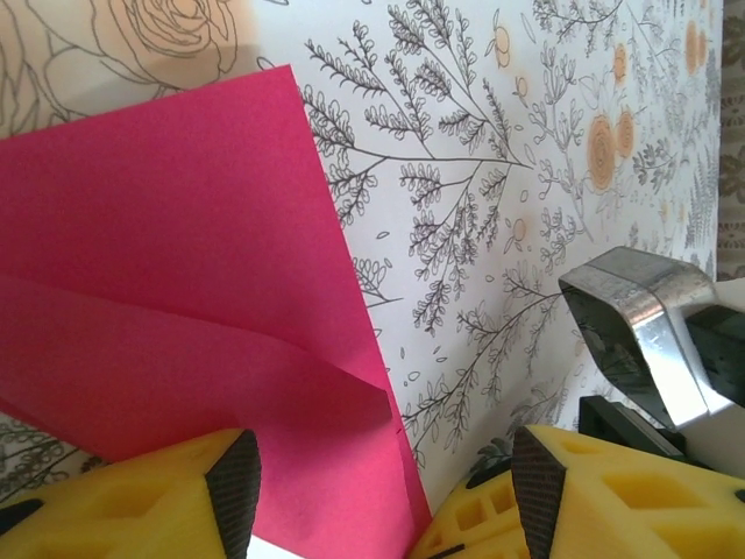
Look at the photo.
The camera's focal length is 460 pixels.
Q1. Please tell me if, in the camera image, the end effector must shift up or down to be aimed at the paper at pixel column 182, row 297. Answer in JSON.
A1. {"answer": "up"}

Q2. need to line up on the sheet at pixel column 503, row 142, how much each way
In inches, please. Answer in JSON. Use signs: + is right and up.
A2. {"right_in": 1.8, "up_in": 1.8}

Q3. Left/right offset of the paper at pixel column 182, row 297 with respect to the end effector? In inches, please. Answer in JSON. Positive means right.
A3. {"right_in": -1.5}

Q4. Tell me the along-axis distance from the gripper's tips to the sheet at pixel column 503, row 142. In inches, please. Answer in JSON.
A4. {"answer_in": 4.1}

